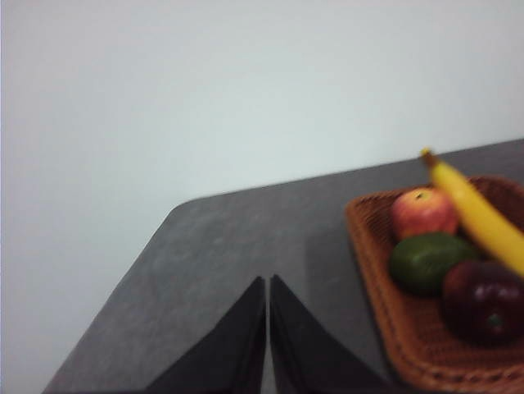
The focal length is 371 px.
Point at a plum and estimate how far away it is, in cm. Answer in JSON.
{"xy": [483, 299], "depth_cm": 27.7}
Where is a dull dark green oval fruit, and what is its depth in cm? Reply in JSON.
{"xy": [426, 261], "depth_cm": 34.0}
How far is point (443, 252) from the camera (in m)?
0.340
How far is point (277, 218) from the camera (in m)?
0.622
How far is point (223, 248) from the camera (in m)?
0.565
